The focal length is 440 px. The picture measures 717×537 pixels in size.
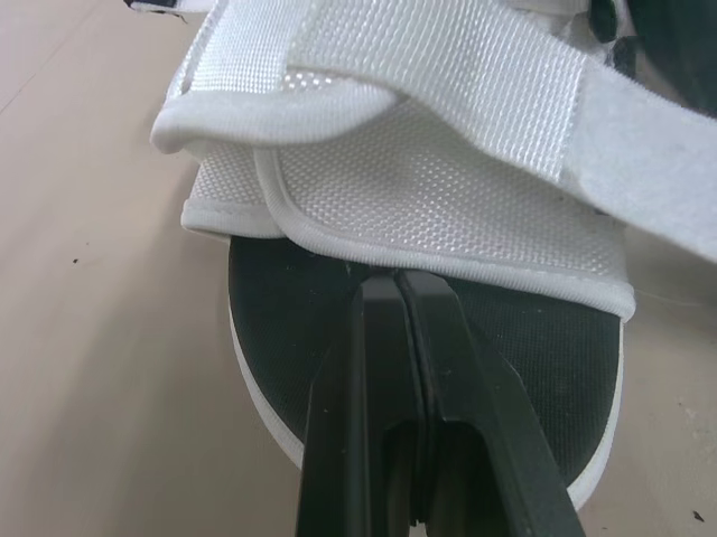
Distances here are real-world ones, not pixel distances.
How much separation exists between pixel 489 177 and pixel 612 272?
1.28 inches

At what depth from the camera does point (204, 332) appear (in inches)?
4.90

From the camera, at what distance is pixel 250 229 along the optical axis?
0.109 metres

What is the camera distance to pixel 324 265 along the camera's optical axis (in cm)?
10.5

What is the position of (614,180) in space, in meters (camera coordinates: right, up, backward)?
(0.045, 0.016, -0.078)

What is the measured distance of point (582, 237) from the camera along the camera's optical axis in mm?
92

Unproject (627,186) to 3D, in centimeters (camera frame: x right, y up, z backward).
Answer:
(4.8, 1.5, -7.8)

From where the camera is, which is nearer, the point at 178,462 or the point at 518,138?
the point at 518,138

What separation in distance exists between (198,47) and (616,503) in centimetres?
12.6

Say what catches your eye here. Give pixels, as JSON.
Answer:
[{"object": "white mesh toe strap", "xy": [426, 190]}]

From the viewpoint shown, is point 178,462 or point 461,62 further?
point 178,462

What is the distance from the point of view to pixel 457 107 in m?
0.075

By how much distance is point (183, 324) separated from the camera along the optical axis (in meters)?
0.127

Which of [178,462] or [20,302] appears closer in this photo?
[178,462]

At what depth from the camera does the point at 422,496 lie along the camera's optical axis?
61 mm

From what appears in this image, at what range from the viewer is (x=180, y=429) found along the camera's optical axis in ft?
0.364

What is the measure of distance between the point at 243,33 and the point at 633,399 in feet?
0.372

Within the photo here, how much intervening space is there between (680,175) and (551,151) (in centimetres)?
2.4
